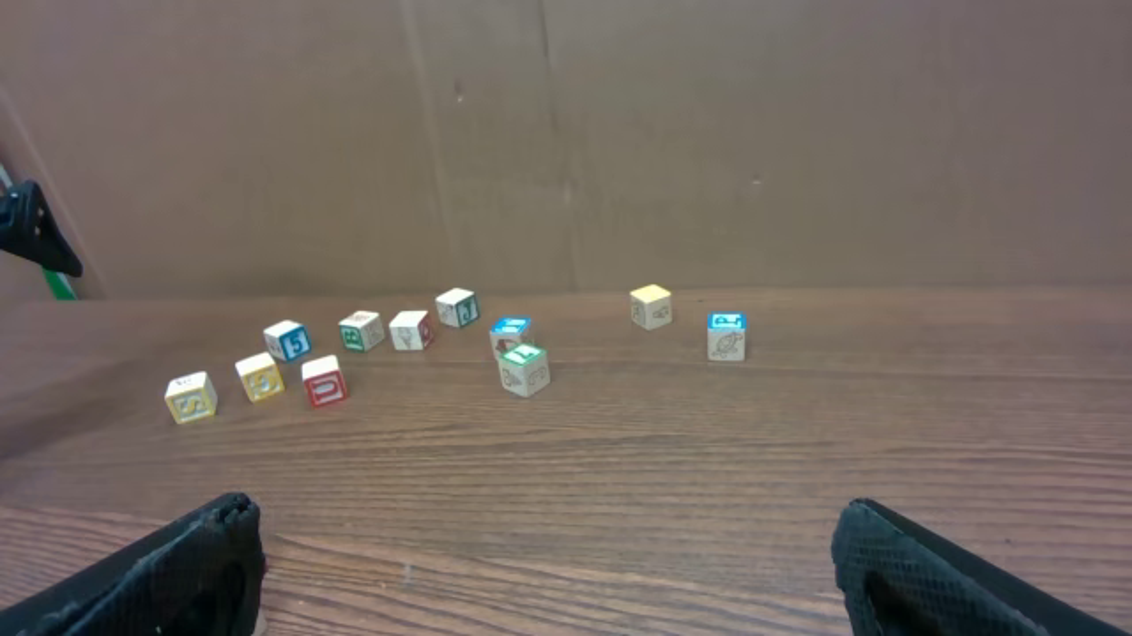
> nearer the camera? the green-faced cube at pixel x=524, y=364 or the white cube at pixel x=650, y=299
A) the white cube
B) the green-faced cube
B
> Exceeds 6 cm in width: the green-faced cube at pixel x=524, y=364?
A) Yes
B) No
B
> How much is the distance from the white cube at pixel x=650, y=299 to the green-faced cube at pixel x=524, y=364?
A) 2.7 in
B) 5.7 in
B
